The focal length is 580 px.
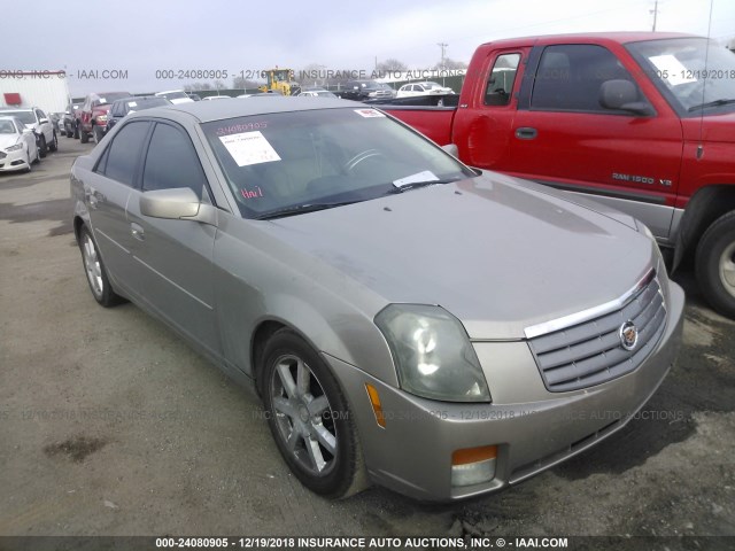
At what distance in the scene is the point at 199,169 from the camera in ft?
9.75

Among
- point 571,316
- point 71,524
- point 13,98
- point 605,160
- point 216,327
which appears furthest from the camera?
point 13,98

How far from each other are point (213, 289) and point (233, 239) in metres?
0.30

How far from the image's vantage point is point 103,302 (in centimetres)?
466

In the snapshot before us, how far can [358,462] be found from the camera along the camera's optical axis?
2162 mm

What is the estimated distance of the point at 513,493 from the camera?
2438mm

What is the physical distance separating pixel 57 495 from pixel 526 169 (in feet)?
13.2

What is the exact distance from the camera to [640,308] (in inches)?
89.5

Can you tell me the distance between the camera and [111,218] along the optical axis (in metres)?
3.87

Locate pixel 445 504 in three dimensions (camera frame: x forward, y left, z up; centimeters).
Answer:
(200, -27, -79)

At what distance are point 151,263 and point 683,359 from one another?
10.6 feet

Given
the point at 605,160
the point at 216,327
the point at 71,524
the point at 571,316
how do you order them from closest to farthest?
the point at 571,316
the point at 71,524
the point at 216,327
the point at 605,160

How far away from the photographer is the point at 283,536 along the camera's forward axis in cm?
229

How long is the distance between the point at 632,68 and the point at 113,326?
4.32 m

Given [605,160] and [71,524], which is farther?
[605,160]

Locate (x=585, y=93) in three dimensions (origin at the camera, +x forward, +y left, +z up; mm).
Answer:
(4504, -1704, 1425)

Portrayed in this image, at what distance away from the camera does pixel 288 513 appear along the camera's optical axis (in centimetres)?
240

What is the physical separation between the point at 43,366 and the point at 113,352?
437mm

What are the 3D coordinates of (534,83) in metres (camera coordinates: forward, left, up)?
(4.83, -1.40, 1.61)

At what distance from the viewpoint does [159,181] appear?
11.1 feet

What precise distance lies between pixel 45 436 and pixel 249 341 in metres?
1.37

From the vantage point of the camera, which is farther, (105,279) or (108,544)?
(105,279)

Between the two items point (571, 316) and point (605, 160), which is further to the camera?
point (605, 160)
